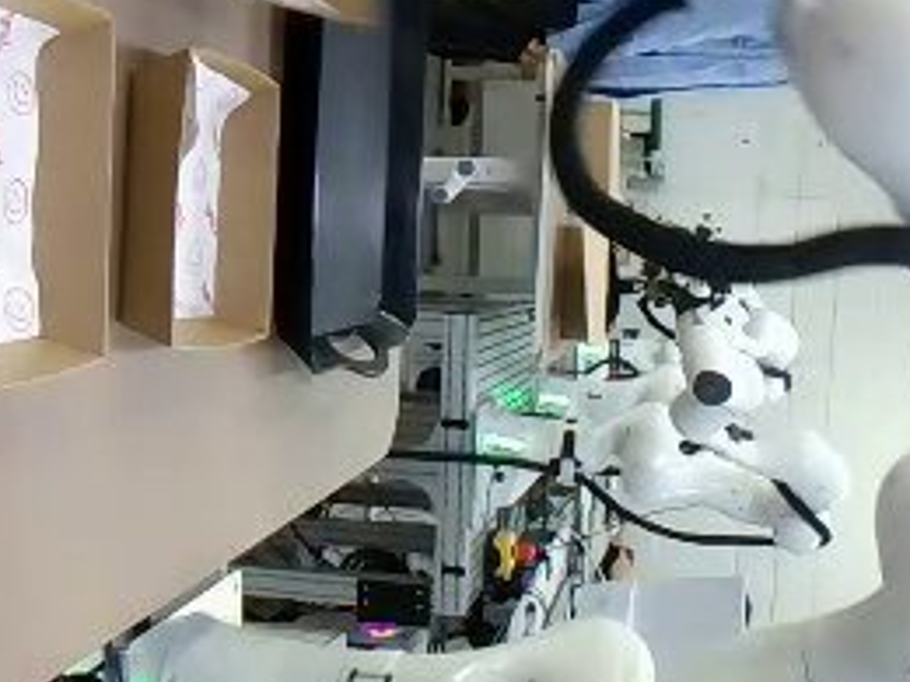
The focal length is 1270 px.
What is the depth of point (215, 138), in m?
0.682
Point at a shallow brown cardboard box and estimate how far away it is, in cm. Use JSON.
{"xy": [166, 82], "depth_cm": 57.4}
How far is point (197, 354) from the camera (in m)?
0.683
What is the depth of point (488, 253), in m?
2.950
